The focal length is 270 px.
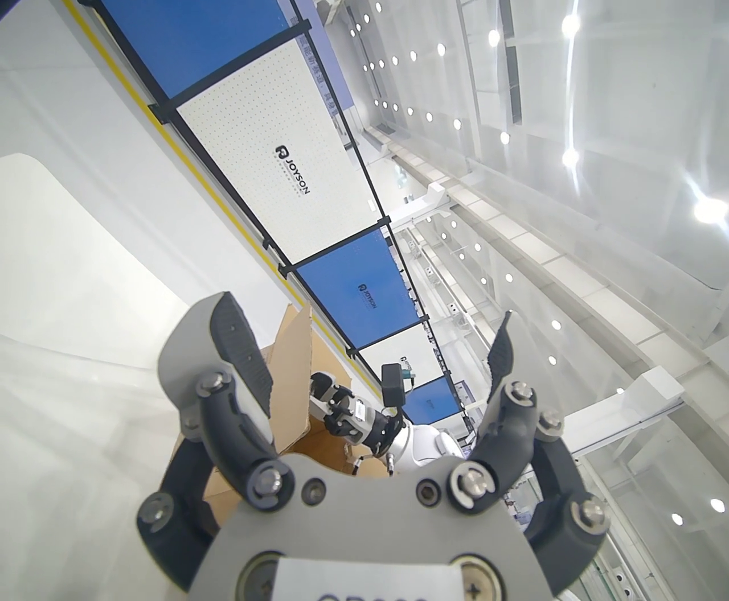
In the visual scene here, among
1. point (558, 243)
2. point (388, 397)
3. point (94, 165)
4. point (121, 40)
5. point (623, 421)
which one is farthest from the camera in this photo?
point (558, 243)

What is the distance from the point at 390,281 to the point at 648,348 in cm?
648.8

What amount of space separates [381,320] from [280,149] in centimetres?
206.7

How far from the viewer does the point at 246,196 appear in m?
2.23

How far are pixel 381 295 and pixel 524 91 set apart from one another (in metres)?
6.93

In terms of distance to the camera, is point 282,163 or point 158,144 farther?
point 282,163

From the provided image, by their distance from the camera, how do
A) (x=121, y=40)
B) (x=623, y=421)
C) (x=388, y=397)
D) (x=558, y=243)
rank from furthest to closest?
(x=558, y=243)
(x=623, y=421)
(x=121, y=40)
(x=388, y=397)

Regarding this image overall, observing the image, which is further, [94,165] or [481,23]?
[481,23]

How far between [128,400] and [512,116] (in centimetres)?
911.0

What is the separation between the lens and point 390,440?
17.00 inches

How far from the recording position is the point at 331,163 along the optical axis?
2.19 meters

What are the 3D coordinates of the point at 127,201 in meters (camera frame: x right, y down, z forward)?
(-1.204, -0.489, 1.276)

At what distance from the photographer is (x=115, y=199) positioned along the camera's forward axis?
1.21 m

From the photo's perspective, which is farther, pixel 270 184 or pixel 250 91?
pixel 270 184

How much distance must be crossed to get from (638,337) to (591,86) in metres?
5.44

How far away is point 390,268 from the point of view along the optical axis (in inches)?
113.15

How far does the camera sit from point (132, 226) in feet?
4.09

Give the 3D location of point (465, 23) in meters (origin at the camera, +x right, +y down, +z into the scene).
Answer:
(2.390, -7.147, 6.496)

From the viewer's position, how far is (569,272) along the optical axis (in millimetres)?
7057

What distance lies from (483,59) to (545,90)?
76.81 inches

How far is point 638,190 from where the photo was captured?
17.160 feet

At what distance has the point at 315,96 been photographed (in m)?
1.91

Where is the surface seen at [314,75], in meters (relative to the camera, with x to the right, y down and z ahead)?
(-0.406, -1.577, 1.835)
